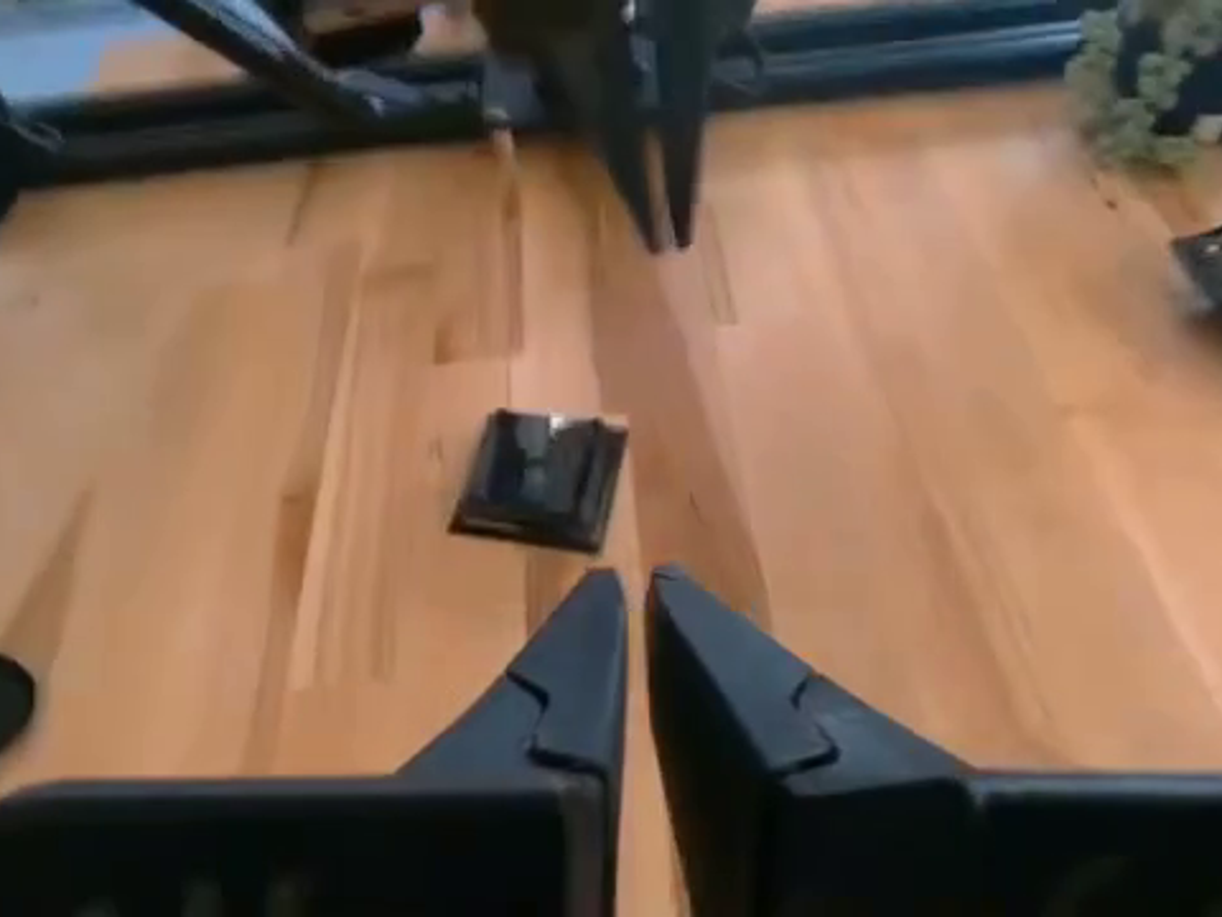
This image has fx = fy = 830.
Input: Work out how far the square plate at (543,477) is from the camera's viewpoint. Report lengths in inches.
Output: 13.4
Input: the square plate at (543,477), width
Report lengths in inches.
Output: 2.5
